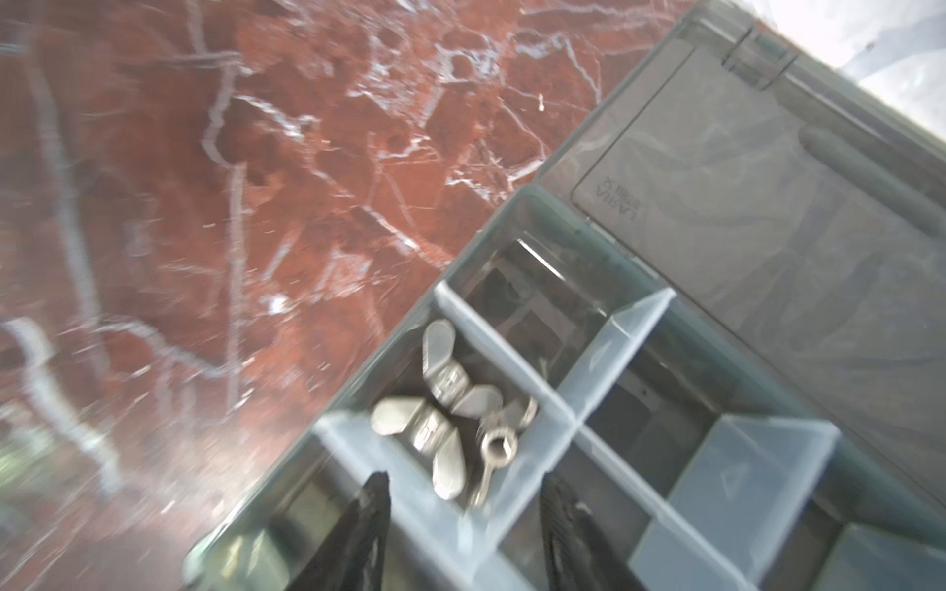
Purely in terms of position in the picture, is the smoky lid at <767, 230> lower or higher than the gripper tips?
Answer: Higher.
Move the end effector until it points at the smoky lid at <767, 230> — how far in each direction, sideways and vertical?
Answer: 7.3 inches to the right, then 1.2 inches up.
